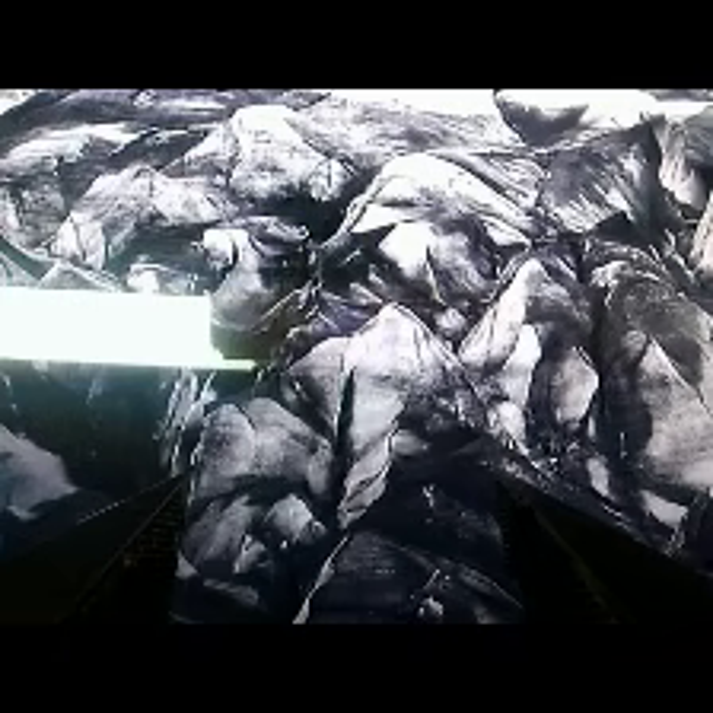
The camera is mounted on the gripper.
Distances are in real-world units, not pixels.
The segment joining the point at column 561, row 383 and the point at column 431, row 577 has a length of 103 millimetres.
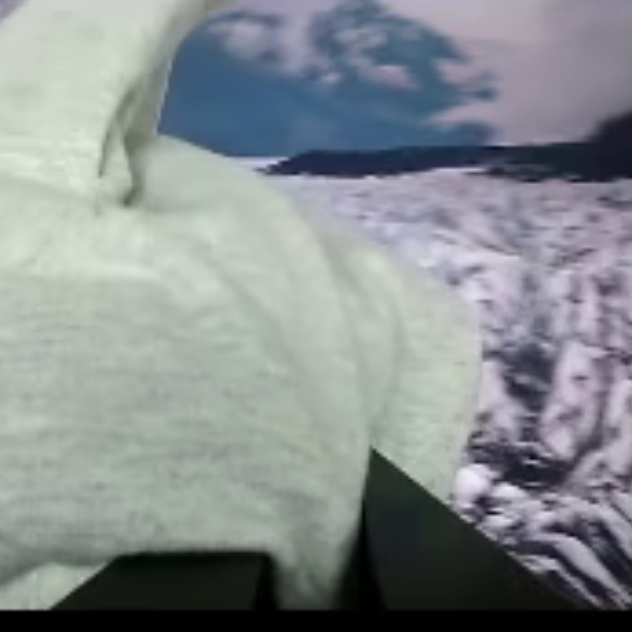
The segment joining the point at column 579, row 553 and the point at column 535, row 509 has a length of 47 millimetres.
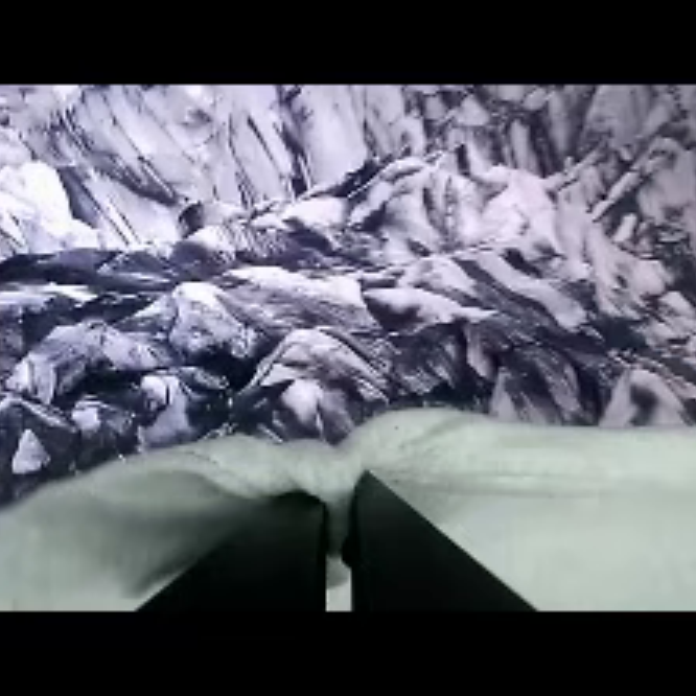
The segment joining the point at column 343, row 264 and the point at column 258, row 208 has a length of 56 millimetres.
